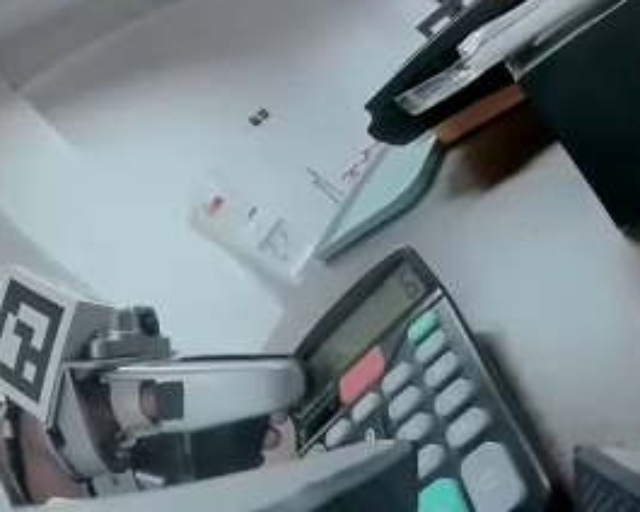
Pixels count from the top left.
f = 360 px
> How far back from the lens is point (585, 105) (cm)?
10.3 cm.
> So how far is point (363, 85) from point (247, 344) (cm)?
297.0 cm.
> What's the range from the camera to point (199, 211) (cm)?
273.1 cm.
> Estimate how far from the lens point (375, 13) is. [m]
4.427 m.
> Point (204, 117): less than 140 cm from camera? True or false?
False.
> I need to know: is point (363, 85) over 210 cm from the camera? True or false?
True.
